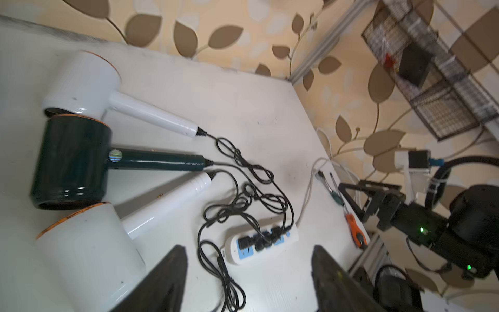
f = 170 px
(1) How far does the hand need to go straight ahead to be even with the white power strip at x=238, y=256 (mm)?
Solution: About 154 millimetres
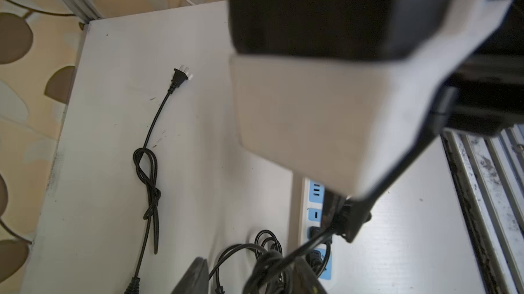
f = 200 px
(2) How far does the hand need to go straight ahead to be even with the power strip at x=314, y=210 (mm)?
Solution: About 151 millimetres
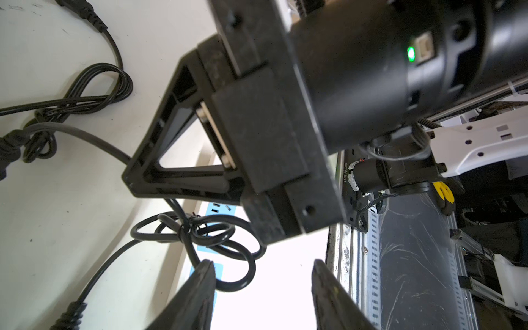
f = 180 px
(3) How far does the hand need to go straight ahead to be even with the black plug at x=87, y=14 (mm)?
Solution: About 202 millimetres
